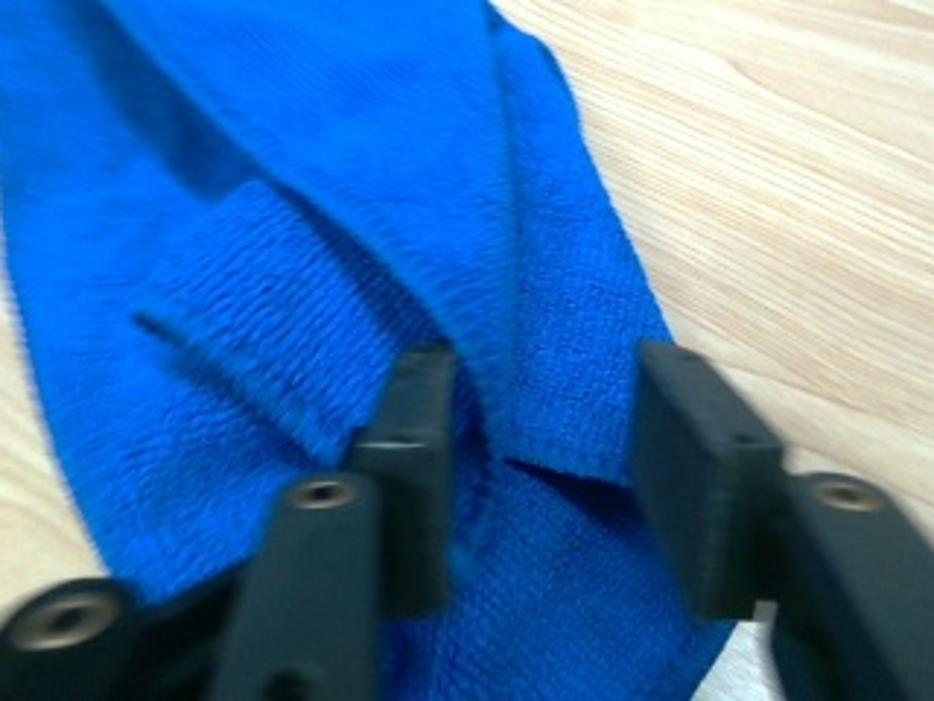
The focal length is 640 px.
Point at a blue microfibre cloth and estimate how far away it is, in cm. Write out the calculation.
Location: (302, 197)
Edge pixels: (46, 407), (642, 280)
Size in pixels = √((642 - 46)² + (407 - 280)²) = 609 px
Physical size ≈ 13.6 cm
Distance = focal length · physical size / size in pixels = 640 · 13.6 / 609 = 14.3 cm
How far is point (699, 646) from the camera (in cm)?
9.2
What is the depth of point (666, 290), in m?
0.15
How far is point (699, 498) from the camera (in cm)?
7.8
